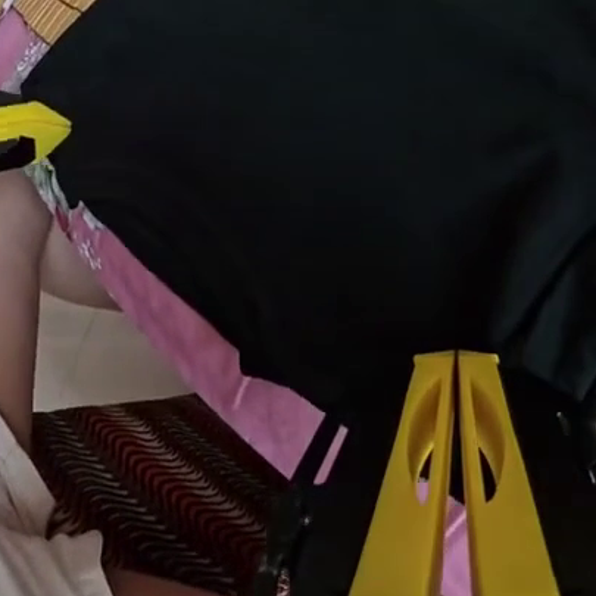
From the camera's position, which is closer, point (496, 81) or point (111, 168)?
point (496, 81)

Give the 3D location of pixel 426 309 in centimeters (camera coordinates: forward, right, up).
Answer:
(16.4, 5.2, -0.4)

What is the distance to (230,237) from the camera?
20.9 cm

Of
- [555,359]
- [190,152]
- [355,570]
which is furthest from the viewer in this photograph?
[190,152]

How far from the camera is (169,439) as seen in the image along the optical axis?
1.659 feet

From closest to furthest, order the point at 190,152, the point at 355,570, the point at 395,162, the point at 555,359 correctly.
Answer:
1. the point at 355,570
2. the point at 555,359
3. the point at 395,162
4. the point at 190,152

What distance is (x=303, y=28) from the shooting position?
207 mm

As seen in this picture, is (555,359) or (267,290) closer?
(555,359)

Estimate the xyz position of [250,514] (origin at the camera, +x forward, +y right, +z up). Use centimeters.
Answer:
(42.3, -6.5, -22.9)

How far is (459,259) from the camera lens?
0.160 metres

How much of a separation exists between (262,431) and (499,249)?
5.97 inches

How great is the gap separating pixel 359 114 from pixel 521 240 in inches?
3.79

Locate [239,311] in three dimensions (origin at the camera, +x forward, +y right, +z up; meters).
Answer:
(0.205, -0.029, -0.006)

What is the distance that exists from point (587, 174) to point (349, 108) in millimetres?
113

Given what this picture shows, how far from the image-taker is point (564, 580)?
4.4 cm

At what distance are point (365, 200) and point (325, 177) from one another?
0.023m

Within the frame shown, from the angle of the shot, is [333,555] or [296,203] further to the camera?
[296,203]

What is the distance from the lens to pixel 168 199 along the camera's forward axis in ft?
0.753

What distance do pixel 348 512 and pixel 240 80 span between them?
8.63 inches

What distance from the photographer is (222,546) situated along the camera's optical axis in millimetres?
366

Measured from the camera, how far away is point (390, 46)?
0.185 m

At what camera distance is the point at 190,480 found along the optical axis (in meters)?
0.447

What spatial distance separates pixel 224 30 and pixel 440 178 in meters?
0.165
